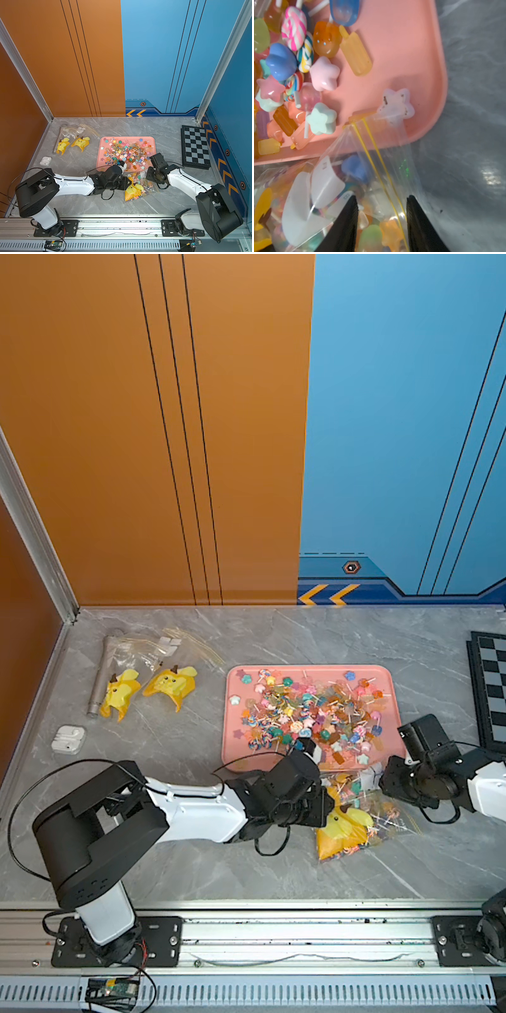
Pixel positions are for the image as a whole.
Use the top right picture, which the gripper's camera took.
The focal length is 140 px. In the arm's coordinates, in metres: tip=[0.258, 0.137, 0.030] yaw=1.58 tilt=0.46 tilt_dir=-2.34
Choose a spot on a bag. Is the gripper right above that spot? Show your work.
Bag: at (337, 191)
Where the gripper would land: (390, 187)
Offset right in the image: about -0.022 m
Offset up in the image: about 0.015 m (measured in the arm's xy plane; from this camera angle, the point appears below the landing spot)
Image right, in the arm's axes = (cos(yaw), sin(yaw)) = (cos(1.58), sin(1.58)) = (-0.009, 1.000)
Image up, in the arm's axes = (-sin(yaw), cos(yaw)) = (-1.000, -0.009)
Move = offset right * image right + offset up * image up = -0.022 * (-0.009, 1.000) + 0.015 * (-1.000, -0.009) = (-0.015, -0.022) m
Target = tip + move = (0.258, 0.137) + (-0.015, -0.022) = (0.243, 0.115) m
Distance to move = sqrt((-0.015)^2 + (-0.022)^2) = 0.027 m
Lined up (within 0.02 m)? 0.027 >= 0.02, so no
